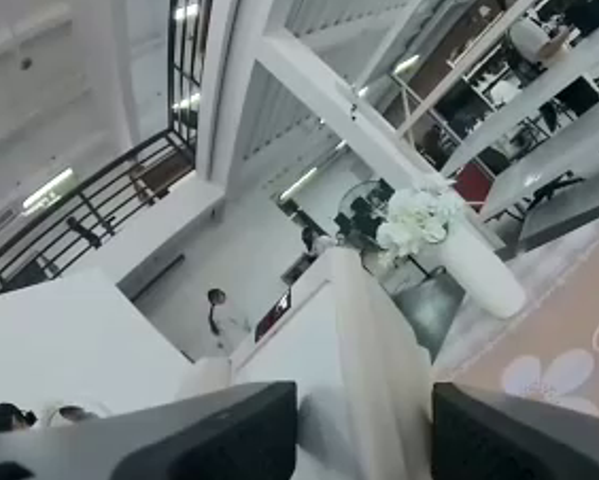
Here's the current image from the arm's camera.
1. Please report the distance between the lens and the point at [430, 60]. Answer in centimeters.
505.8 cm
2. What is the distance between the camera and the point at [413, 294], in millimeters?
3083 mm
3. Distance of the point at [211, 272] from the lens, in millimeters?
4919 mm
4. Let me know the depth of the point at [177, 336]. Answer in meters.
4.537 m
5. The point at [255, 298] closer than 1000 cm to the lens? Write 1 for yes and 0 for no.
1
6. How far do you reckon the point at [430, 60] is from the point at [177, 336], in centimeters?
627.3 cm
